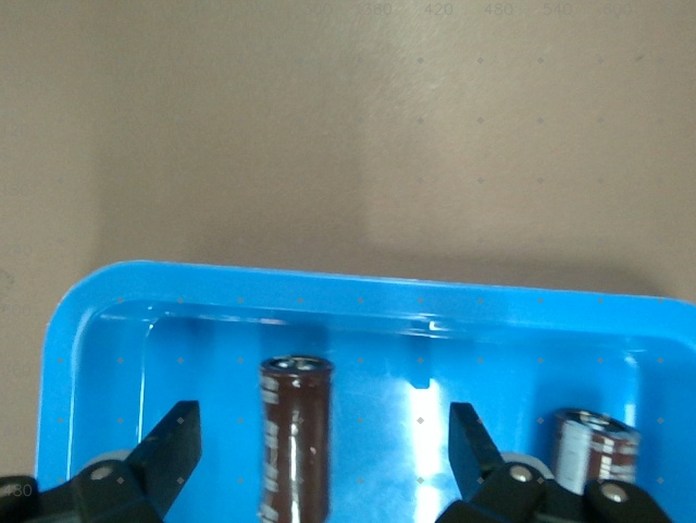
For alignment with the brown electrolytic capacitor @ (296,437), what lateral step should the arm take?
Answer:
0.009 m to the left.
